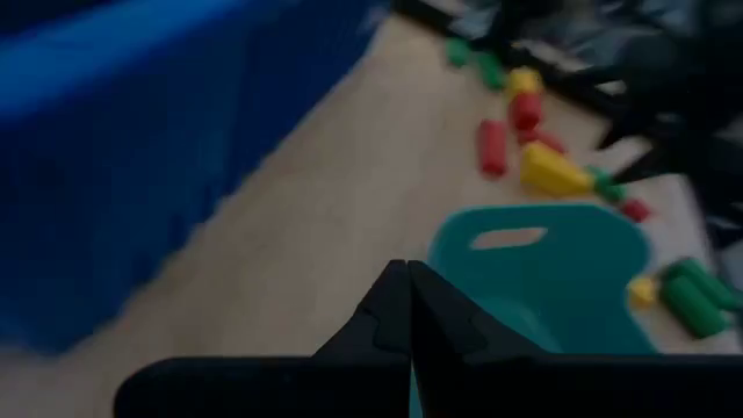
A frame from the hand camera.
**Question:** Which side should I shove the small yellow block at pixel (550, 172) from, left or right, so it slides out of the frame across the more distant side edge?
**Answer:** right

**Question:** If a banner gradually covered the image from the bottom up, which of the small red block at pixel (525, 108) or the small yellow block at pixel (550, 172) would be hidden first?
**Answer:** the small yellow block

